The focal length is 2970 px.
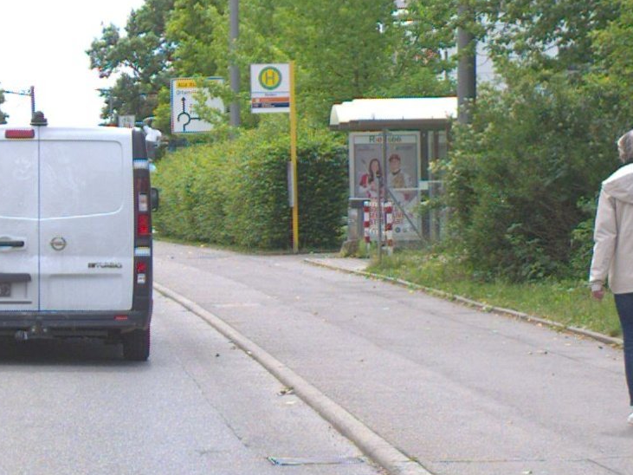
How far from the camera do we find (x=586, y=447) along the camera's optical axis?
16329 mm

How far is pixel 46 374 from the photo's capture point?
23.0 metres

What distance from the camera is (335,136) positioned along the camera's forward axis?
5636cm

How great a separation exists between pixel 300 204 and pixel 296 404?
1405 inches

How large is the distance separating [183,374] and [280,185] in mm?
33864

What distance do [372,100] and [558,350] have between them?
35.6 meters

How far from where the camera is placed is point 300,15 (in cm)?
6819

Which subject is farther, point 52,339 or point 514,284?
point 514,284

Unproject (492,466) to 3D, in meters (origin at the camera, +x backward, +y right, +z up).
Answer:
(-15.20, 0.89, -1.16)

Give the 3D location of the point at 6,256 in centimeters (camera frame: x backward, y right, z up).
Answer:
(-2304, -241, -15)

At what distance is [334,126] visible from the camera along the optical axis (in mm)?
57250

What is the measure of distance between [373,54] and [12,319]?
3847 centimetres

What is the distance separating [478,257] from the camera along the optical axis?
39.8m

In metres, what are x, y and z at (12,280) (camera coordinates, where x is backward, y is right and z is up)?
(-22.98, -2.36, -0.33)

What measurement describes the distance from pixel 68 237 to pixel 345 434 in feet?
18.8

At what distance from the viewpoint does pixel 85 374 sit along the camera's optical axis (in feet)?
75.6

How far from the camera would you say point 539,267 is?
36776 millimetres

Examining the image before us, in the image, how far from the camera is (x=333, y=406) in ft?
64.6

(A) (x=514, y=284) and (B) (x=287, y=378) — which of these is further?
(A) (x=514, y=284)

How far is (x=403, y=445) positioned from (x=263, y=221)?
4571cm
